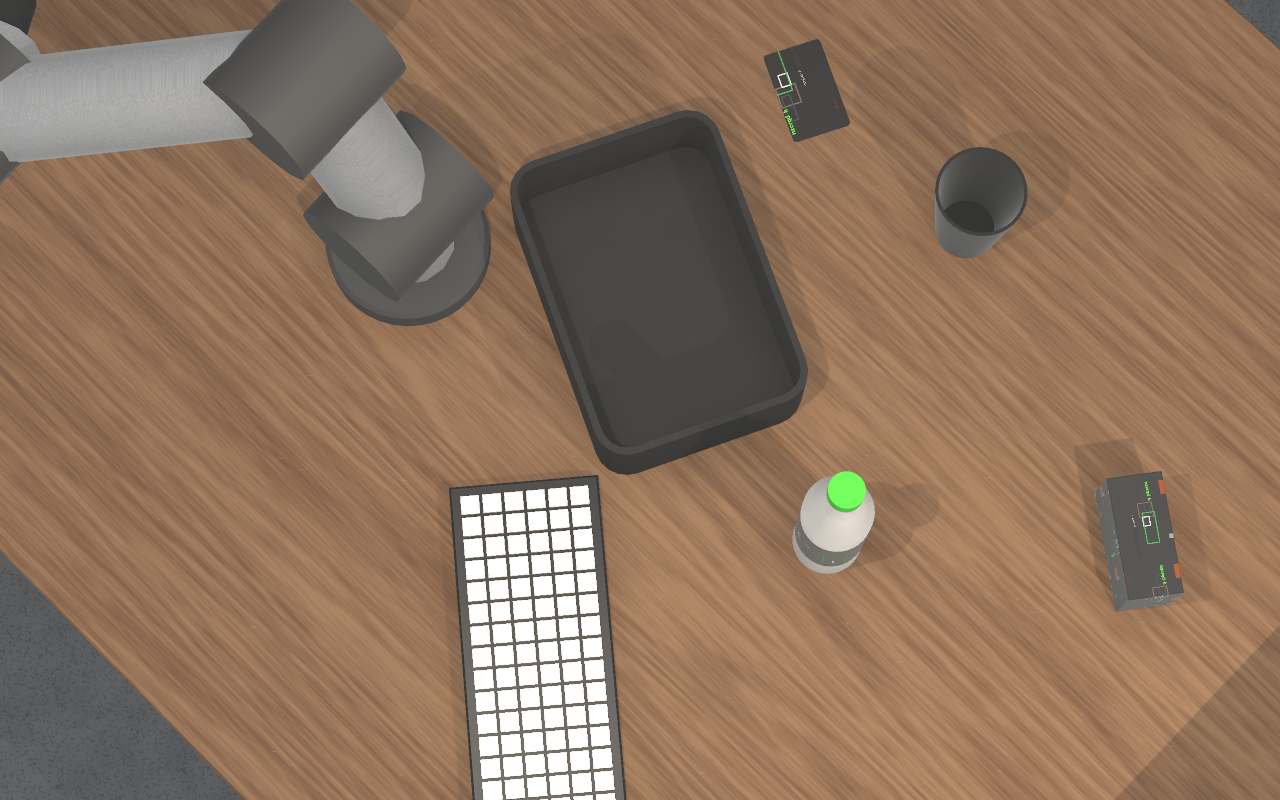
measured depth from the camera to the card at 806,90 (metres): 2.6
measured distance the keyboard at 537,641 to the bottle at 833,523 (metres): 0.3
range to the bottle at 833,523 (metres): 2.3
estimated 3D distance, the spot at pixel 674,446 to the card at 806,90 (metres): 0.4
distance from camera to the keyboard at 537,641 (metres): 2.5
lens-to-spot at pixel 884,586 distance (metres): 2.5
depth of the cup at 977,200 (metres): 2.6
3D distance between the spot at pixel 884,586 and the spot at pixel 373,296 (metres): 0.5
